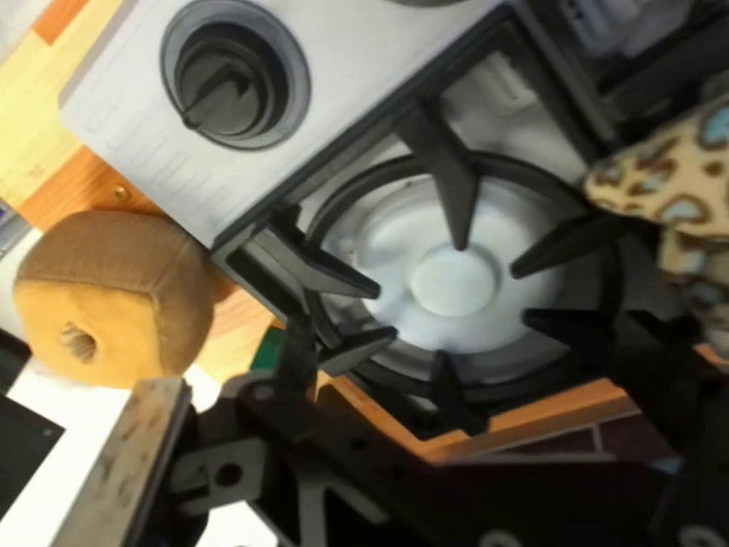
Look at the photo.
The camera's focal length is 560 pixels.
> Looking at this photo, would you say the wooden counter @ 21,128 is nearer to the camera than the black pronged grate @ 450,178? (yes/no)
no
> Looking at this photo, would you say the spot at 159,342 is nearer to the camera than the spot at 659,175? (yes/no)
no
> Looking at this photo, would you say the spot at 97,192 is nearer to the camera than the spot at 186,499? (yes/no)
no
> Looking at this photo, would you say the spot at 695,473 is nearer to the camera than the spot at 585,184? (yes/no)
yes
